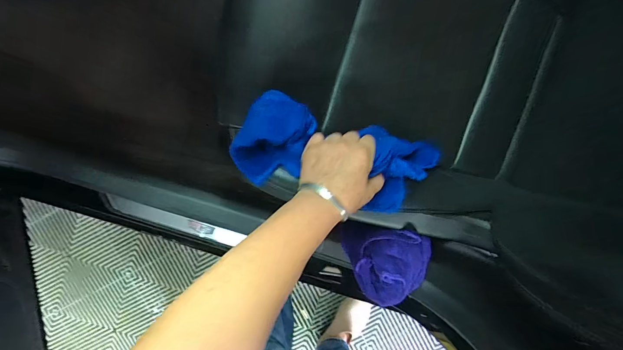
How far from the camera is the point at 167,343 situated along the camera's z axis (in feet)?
0.690

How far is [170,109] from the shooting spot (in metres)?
0.704

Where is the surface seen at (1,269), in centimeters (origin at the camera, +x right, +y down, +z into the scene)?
(-65.3, 20.0, 64.2)

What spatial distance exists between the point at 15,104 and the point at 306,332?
3.006ft

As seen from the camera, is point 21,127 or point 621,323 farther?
point 21,127

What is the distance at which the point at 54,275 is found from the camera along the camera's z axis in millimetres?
975

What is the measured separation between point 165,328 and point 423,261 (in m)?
0.388

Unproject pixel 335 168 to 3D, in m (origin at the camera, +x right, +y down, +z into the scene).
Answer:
(0.027, -0.007, 0.342)

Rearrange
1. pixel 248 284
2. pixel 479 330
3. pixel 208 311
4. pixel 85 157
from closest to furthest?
pixel 208 311 < pixel 248 284 < pixel 479 330 < pixel 85 157

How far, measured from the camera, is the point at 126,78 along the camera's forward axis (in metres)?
0.648

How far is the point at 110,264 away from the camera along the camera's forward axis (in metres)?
0.970

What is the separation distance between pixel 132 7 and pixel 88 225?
2.301ft

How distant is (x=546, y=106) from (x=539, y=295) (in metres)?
0.315

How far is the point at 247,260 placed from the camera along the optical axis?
255 millimetres

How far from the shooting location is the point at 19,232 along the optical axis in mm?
692

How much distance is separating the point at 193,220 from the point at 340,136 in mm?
361

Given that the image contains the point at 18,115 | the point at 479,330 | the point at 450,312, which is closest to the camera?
the point at 479,330

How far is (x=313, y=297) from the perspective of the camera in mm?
978

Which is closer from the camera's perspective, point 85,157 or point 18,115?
point 18,115

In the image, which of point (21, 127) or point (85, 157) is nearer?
point (21, 127)

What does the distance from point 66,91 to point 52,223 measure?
590 millimetres

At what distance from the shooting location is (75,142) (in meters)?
0.599

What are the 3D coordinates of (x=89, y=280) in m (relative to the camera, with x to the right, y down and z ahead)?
(-0.721, 0.341, 0.989)
